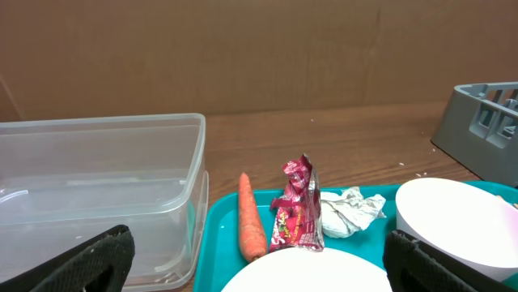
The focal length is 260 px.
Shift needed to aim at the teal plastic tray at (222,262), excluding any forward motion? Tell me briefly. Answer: Shift 3.8 cm left and 15.7 cm down.
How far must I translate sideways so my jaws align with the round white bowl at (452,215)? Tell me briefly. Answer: It comes to 21.2 cm right.
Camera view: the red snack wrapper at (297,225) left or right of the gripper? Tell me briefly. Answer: Right, that's it.
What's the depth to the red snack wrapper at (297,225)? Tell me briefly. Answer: It's 29.5 cm away.
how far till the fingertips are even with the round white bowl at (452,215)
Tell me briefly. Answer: I'd say 15.3 cm.
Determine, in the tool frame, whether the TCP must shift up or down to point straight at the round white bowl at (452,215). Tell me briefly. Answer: Go down.
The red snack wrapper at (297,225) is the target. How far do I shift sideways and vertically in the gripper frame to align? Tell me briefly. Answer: Go 4.3 cm right and 13.7 cm down.
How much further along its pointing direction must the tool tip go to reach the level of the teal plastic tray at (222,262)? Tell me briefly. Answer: Roughly 12.3 cm ahead of the tips.
